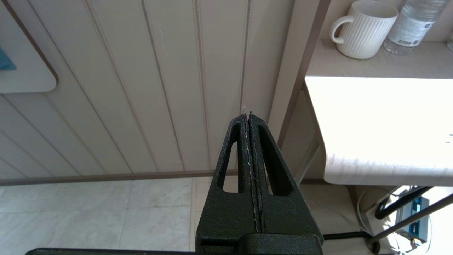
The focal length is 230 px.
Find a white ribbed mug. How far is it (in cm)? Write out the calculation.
Location: (368, 21)
Edges: (343, 16), (384, 39)
Size in the image = √((384 − 343)² + (39 − 16)²) = 47 px
True size ≈ 10.0 cm
Depth = focal length × true size / size in the image = 230 × 10.0 / 47 = 48.9 cm
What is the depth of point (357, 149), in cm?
37.0
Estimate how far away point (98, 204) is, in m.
1.115
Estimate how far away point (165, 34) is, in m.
0.606
